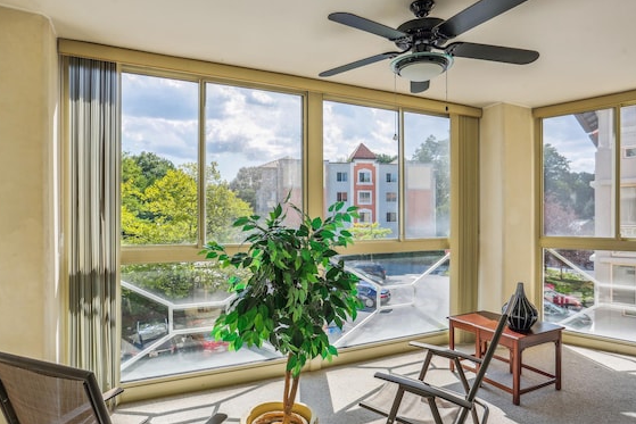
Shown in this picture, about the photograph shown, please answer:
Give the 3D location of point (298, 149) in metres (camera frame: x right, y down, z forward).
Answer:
(-0.19, -0.59, 3.59)

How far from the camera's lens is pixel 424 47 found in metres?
2.15

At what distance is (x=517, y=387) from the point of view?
2.90 metres

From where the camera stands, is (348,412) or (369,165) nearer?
(348,412)

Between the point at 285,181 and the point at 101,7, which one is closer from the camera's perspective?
the point at 101,7

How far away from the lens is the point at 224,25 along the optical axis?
2.54 m

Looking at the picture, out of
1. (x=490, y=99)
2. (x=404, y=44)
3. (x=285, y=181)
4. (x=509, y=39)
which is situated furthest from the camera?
(x=490, y=99)

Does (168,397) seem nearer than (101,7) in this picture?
No

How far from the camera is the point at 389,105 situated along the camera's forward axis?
4061mm

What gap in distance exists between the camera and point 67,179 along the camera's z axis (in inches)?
104

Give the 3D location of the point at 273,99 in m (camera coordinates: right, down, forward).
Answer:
(-0.41, -1.04, 3.50)

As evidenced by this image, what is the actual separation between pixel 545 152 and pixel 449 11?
116 inches

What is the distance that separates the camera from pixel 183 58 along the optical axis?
3.04 meters

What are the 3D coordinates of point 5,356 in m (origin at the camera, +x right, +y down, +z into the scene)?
(-0.99, 0.46, 1.16)

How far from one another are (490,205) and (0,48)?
459cm

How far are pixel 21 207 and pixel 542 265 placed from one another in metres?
5.10

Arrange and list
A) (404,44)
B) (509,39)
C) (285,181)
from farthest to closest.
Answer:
(285,181)
(509,39)
(404,44)

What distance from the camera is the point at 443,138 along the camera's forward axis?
4.41m

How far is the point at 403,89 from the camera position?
3.85 metres

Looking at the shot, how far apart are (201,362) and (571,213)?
4.29m

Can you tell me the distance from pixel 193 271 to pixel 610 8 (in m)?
3.41

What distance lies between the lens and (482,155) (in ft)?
14.9

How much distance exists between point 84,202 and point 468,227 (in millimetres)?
3865
